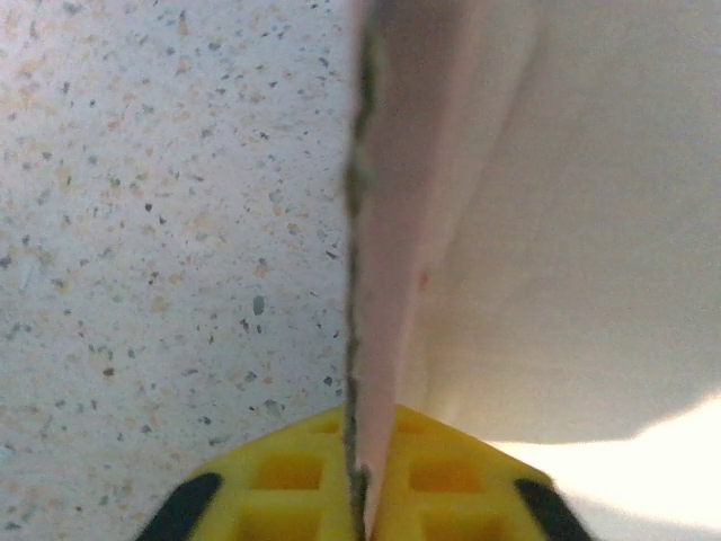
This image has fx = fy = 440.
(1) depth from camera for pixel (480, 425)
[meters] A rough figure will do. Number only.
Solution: 0.13
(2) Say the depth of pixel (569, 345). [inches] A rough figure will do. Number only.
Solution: 5
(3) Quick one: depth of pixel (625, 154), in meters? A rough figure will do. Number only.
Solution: 0.16
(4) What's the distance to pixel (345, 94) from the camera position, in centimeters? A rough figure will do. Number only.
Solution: 15
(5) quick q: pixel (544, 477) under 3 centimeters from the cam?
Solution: No.
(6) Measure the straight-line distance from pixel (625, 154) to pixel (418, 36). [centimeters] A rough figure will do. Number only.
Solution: 8
